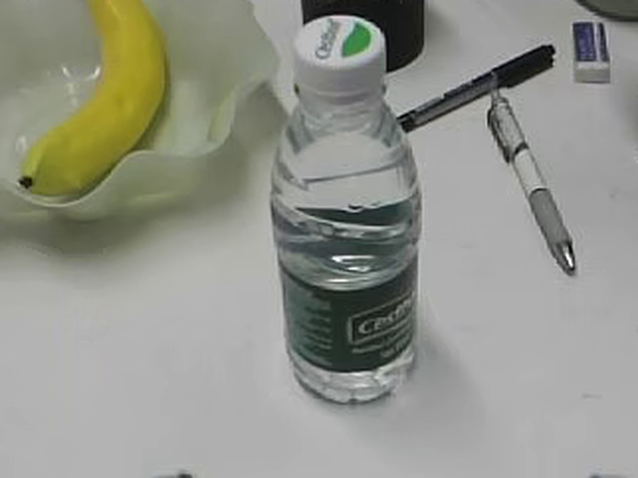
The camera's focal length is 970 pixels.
If the picture were rotated 270 degrees clockwise, would the black pen at 537,58 appear below or above the bottle at 345,173?
=> above
Does a band rising from the image's bottom edge touch the black pen at 537,58 before it touches the bottle at 345,173?
=> no
Which would survive longer if the image were gradually cropped from the left: the black pen at 537,58 or the bottle at 345,173?
=> the black pen
